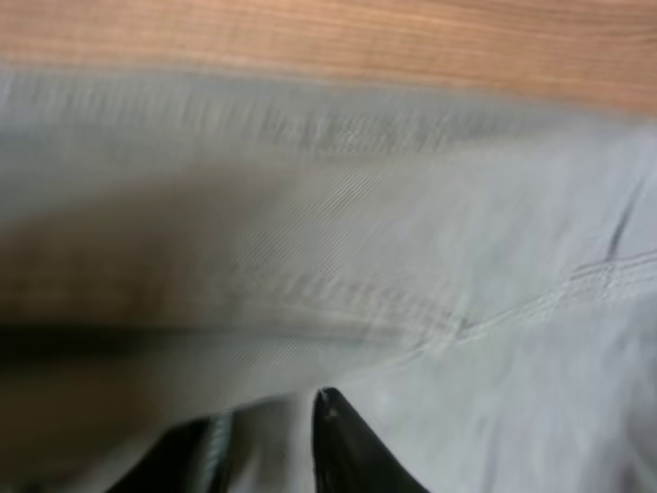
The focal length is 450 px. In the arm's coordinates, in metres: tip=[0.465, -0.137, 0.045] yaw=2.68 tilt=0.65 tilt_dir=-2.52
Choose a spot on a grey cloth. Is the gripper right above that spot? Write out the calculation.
Grey cloth: pixel (178, 245)
Where the gripper would land: (216, 366)
Error right in the image ≈ -0.013 m
Error up in the image ≈ 0.040 m
Image right, in the arm's axes = (cos(yaw), sin(yaw)) = (cos(2.68), sin(2.68)) = (-0.895, 0.445)
Image up, in the arm's axes = (-sin(yaw), cos(yaw)) = (-0.445, -0.895)
Move = error right × image right + error up × image up = -0.013 × (-0.895, 0.445) + 0.040 × (-0.445, -0.895) = (-0.006, -0.042) m
Target = tip + move = (0.465, -0.137) + (-0.006, -0.042) = (0.459, -0.179) m
Distance to move = √((-0.006)² + (-0.042)²) = 0.042 m
Lined up (within 0.02 m)? 0.042 ≥ 0.02, so no
